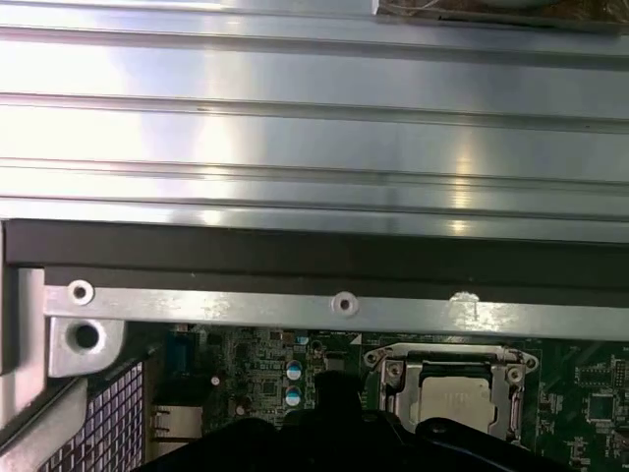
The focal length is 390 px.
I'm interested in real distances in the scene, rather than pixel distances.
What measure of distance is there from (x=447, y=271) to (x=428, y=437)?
5.8cm

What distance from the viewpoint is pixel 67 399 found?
0.086m

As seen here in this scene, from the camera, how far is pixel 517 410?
226mm

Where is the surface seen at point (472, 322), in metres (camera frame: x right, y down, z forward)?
(0.031, 0.016, 0.076)

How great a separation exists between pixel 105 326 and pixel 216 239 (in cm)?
2.8

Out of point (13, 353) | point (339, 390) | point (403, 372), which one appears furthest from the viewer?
point (403, 372)

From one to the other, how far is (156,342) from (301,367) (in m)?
0.081

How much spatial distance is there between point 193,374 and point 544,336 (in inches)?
7.82

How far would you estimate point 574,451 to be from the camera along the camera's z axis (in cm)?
23.4

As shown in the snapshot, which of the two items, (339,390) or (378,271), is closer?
(378,271)

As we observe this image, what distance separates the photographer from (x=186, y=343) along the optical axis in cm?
22.3

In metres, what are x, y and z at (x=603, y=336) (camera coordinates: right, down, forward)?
(0.058, 0.019, 0.077)

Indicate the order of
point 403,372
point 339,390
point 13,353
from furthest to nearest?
point 403,372
point 339,390
point 13,353

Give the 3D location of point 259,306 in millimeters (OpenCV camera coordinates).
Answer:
(-10, 13, 75)

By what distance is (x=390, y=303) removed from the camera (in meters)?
0.075

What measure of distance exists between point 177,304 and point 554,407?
0.250 meters

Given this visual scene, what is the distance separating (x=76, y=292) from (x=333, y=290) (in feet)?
0.163

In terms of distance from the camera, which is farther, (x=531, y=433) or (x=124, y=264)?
(x=531, y=433)

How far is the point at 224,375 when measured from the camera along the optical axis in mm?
225

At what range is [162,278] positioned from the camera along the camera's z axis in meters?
0.074

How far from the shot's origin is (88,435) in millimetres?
143

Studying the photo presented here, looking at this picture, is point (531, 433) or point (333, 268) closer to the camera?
point (333, 268)

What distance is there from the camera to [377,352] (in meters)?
0.228
